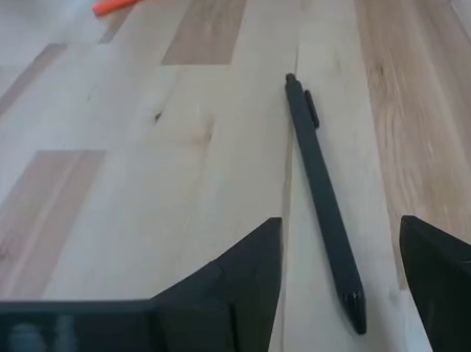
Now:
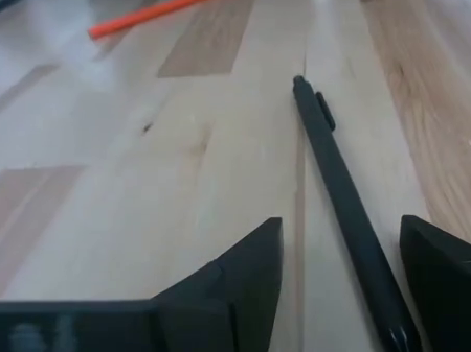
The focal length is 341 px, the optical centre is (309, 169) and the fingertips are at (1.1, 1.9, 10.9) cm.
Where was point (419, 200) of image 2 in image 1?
[381, 196]
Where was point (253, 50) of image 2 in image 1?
[251, 40]
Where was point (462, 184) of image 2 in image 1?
[416, 183]
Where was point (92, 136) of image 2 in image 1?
[110, 122]
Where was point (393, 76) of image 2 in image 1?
[373, 76]
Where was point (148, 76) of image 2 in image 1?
[153, 62]
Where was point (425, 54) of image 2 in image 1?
[404, 54]
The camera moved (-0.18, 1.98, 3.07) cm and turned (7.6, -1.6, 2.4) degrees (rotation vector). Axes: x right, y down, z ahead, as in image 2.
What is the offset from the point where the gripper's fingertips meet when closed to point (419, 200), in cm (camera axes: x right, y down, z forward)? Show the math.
In image 1: (381, 196)
Lens distortion: small
With the camera's turn undone = (381, 196) rotated by (-7.6, 1.6, -2.4) degrees = (395, 239)
Disparity in y = 239 − 200 = 39 px
Pixels from centre = 239 − 169 = 70 px
Depth = (focal length × move down − pixels from centre × move ahead) / disparity = (341 × 1.98 − 70 × 3.07) / 39 = (675.18 − 214.9) / 39 = 460.28 / 39 = 11.8 cm
Right of the camera = (x − centre x) × depth / focal length = (419 − 309) × 11.8 / 341 = 3.8 cm
Down from the camera = (y − centre y) × depth / focal length = (200 − 169) × 11.8 / 341 = 1.1 cm
From the fingertips = (right, down, depth) − fingertips = (3.8, 1.1, 11.8) − (1.1, 1.9, 10.9) = (2.7, -0.8, 0.9) cm
If I closed now, would that point be between the fingertips? maybe
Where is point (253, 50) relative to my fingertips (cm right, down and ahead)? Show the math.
In image 1: (251, 40)
Lens distortion: small
With the camera's turn undone = (251, 40) rotated by (-7.6, 1.6, -2.4) degrees = (259, 92)
Disparity in y = 92 − 50 = 42 px
Pixels from centre = 92 − 169 = -77 px
Depth = (focal length × move down − pixels from centre × move ahead) / disparity = (341 × 1.98 − (-77) × 3.07) / 42 = (675.18 − (-236.39)) / 42 = 911.57 / 42 = 21.7 cm
Right of the camera = (x − centre x) × depth / focal length = (253 − 309) × 21.7 / 341 = -3.6 cm
Down from the camera = (y − centre y) × depth / focal length = (50 − 169) × 21.7 / 341 = -7.6 cm
From the fingertips = (right, down, depth) − fingertips = (-3.6, -7.6, 21.7) − (1.1, 1.9, 10.9) = (-4.7, -9.5, 10.8) cm
If I closed now, would that point be between the fingertips? no
